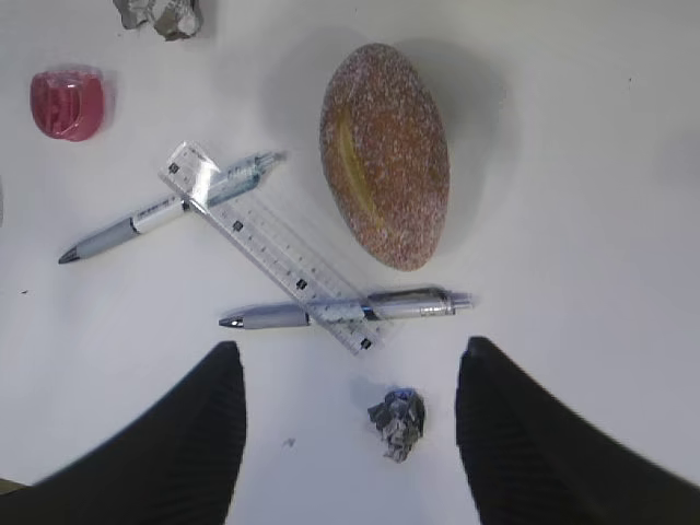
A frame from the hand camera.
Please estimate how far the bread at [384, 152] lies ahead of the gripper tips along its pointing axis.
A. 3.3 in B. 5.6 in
B

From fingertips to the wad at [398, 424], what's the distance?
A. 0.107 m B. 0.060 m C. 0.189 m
C

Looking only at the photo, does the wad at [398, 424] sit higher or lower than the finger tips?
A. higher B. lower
B

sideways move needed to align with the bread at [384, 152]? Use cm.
2.0 cm right

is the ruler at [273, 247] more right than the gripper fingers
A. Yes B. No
B

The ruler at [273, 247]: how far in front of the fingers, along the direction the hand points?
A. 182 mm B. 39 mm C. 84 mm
A

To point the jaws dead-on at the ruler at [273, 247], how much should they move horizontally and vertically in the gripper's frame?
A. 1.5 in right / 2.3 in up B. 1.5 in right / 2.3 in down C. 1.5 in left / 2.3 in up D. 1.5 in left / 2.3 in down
D

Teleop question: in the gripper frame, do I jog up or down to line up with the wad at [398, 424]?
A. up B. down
B

